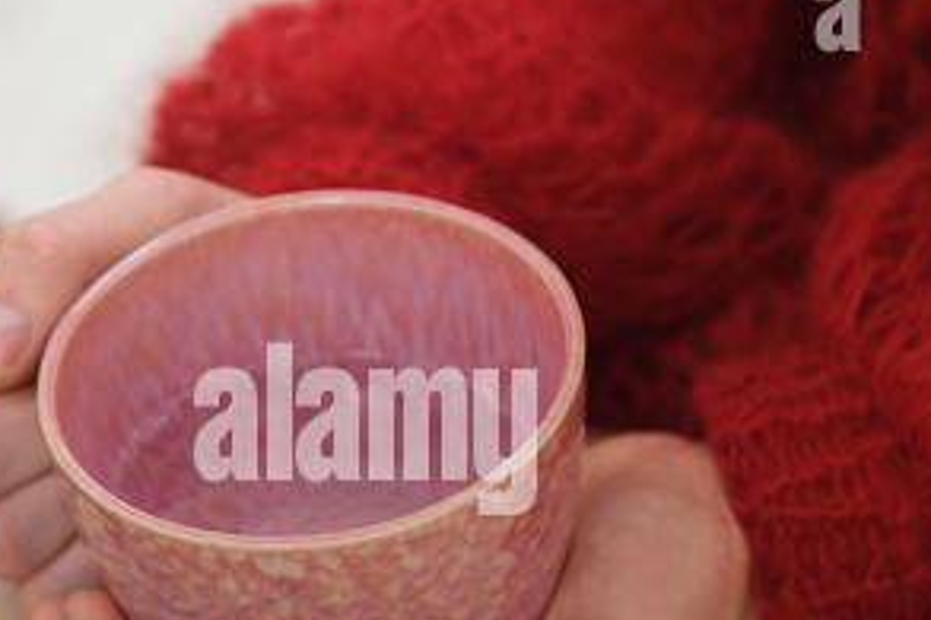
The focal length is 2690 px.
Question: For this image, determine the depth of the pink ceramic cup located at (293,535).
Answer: 0.46 meters

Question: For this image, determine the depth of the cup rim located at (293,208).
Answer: 0.48 meters

